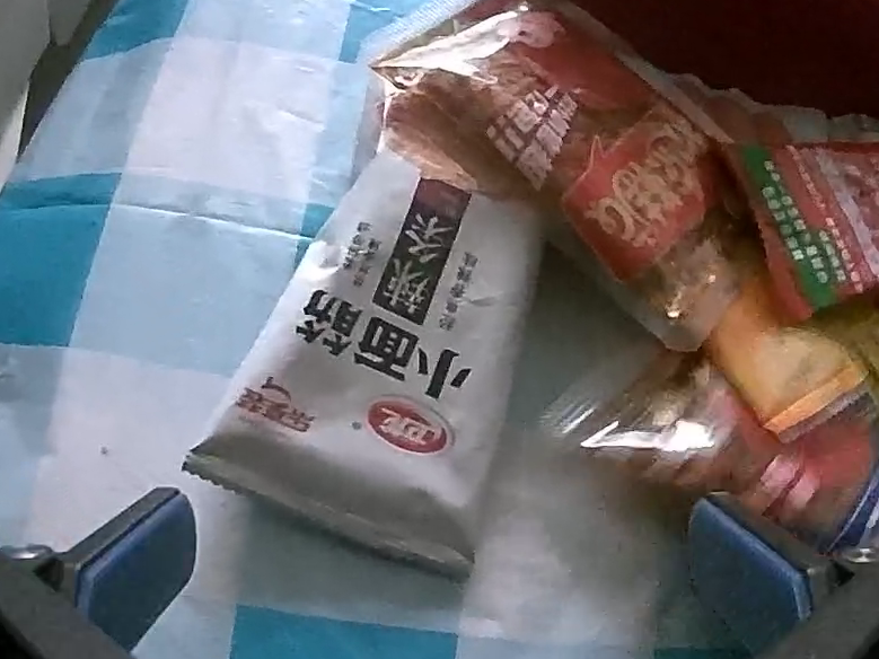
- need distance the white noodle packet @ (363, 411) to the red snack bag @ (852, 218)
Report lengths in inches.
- 6.5 in.
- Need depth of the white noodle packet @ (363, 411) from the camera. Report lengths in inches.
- 8.0 in.
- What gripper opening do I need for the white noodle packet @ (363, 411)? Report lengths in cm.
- 6.3 cm.
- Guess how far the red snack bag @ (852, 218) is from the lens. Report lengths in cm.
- 24.7 cm.
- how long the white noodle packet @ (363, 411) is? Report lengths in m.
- 0.093 m.
